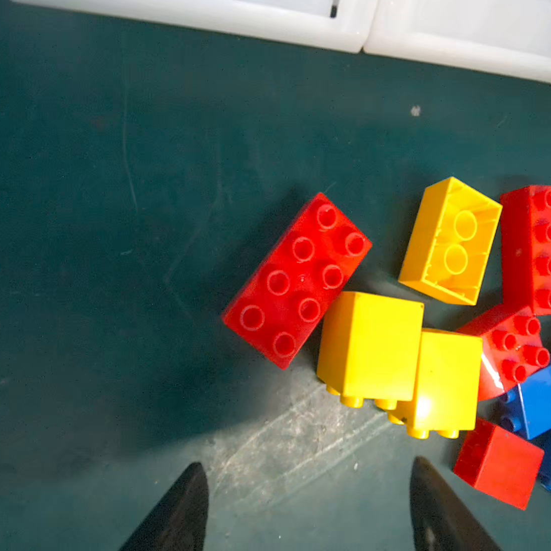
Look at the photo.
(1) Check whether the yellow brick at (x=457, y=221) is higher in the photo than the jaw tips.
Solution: yes
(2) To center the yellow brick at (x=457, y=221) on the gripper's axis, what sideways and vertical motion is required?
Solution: right 7.4 cm / up 3.5 cm
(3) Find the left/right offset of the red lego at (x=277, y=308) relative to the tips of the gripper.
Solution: left 1.0 cm
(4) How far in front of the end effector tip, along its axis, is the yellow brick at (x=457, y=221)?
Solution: approximately 9.2 cm
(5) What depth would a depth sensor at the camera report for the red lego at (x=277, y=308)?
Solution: approximately 13.2 cm
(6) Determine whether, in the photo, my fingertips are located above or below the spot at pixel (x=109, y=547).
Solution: above
